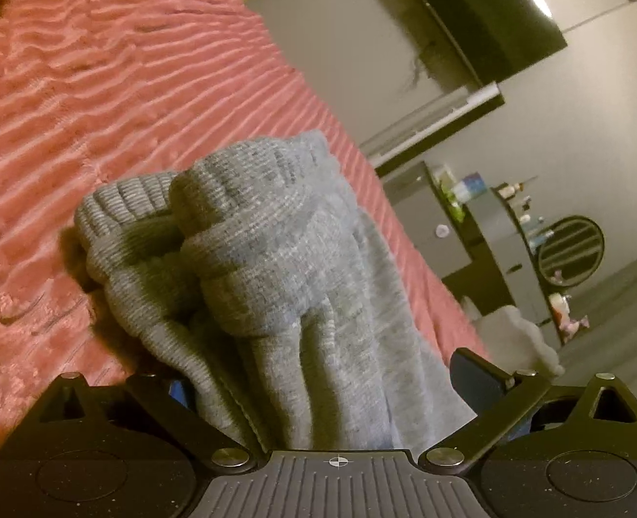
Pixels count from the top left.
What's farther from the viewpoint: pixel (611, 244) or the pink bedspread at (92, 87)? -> Pixel (611, 244)
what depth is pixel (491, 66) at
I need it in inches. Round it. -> 54 inches
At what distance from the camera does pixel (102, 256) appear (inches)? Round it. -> 4 inches
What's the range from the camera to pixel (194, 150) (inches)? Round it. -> 8 inches
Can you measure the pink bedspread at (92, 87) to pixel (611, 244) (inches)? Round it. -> 93 inches
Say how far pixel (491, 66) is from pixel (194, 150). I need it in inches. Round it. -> 66 inches
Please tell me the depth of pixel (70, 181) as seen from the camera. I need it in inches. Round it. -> 5 inches
